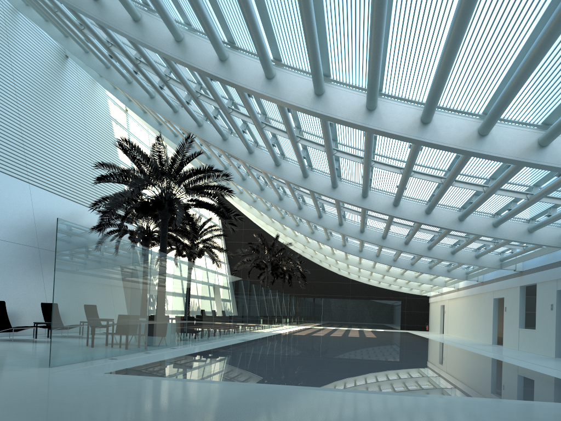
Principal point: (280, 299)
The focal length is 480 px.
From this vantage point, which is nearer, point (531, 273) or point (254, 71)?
point (254, 71)

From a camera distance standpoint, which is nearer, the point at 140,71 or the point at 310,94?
the point at 310,94

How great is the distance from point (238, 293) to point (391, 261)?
933cm

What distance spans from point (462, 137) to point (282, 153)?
7.53 meters

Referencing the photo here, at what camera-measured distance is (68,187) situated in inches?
824

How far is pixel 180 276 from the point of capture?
1441 centimetres

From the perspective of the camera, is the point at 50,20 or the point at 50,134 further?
the point at 50,134

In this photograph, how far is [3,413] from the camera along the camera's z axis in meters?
4.82

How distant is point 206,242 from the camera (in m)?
29.7

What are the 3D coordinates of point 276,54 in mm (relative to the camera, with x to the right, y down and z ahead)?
(-73, -4322, 8434)

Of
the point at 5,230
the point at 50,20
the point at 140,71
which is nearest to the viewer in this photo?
the point at 140,71

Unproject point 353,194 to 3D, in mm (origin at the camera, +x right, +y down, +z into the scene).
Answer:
(2203, -3165, 14390)

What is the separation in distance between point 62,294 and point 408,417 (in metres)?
6.48

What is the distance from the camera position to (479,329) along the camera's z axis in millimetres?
25985

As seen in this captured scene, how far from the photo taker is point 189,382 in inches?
287

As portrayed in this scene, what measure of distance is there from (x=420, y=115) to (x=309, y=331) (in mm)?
25278

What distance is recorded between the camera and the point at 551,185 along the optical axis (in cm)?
959

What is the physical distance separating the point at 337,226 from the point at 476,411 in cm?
1530

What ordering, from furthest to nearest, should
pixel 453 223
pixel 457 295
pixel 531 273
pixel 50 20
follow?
pixel 457 295 > pixel 531 273 > pixel 50 20 > pixel 453 223

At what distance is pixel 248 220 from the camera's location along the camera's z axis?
4674cm

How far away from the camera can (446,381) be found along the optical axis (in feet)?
29.5

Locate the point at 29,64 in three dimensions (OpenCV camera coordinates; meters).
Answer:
(-10.36, -9.71, 19.74)

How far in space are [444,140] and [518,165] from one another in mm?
1320
